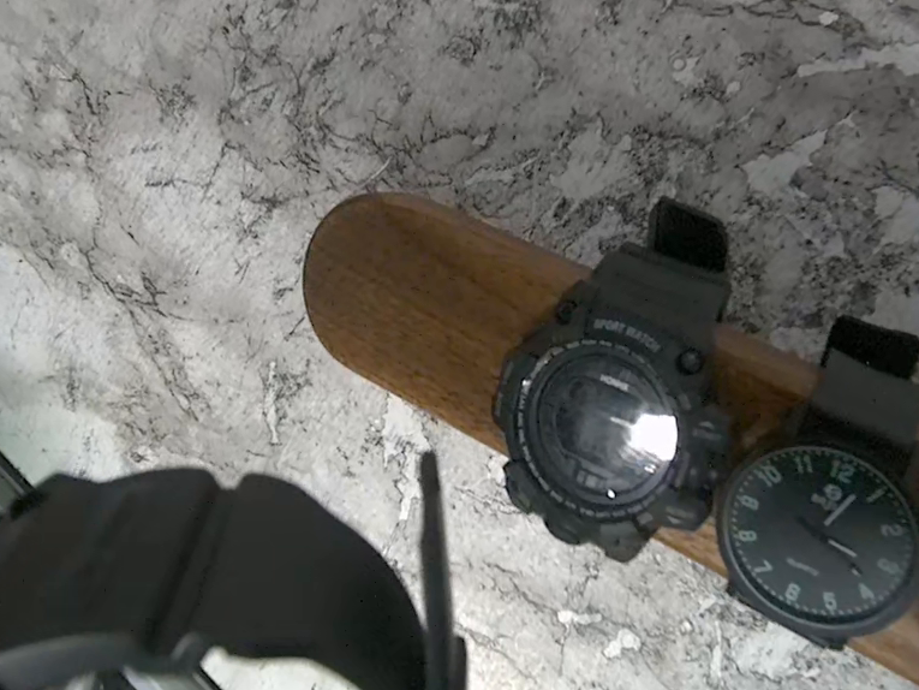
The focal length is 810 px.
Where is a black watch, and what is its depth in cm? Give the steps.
Location: (607, 414)
Edges: (501, 381), (710, 379)
Size in the image = sqrt((710 - 501)^2 + (381 - 379)^2) = 209 px
True size: about 4.7 cm
Distance = focal length * true size / size in the image = 810 * 4.7 / 209 = 18.2 cm
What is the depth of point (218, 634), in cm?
8.5
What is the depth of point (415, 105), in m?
0.328
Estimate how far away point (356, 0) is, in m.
0.346
